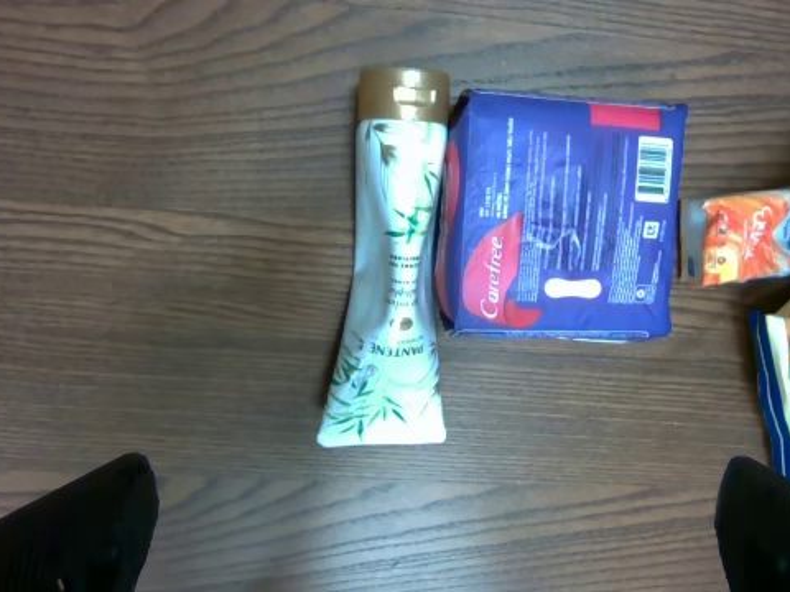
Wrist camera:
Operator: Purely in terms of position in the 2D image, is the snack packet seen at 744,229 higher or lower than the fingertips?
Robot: The snack packet seen at 744,229 is higher in the 2D image.
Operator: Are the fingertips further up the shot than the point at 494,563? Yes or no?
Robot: Yes.
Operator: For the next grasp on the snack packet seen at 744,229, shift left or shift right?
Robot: The snack packet seen at 744,229? right.
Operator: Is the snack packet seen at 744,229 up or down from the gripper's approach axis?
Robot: It's down.
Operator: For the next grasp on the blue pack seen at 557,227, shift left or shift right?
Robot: The blue pack seen at 557,227? right.
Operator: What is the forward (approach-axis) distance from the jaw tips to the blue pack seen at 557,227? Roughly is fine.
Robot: About 19 centimeters, forward only.
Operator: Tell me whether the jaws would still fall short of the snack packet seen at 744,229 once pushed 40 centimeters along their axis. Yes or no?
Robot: No
